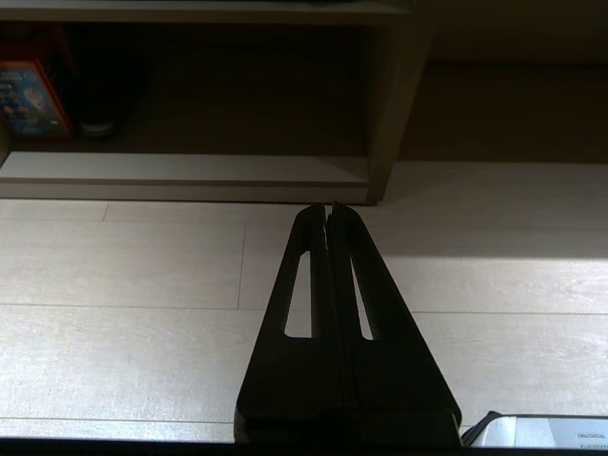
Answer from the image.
Which one is closer up, the spot at x=105, y=192 or the spot at x=244, y=35?
=> The spot at x=105, y=192
What's the camera depth reading for the spot at x=217, y=30? Roughly is fine.
=> 110 centimetres
From the camera, how far is the spot at x=536, y=140? Roughly is fine.
=> 105 centimetres
Which lies at the greater depth: the spot at x=453, y=235 or the spot at x=458, y=107?
=> The spot at x=458, y=107
Work out how far the spot at x=200, y=70 is from the camera's viewpoint. Roughly is fine.
=> 106 centimetres
What's the length of the vector from the spot at x=453, y=235 to the spot at x=200, y=70? Roughly is fine.
=> 74 centimetres
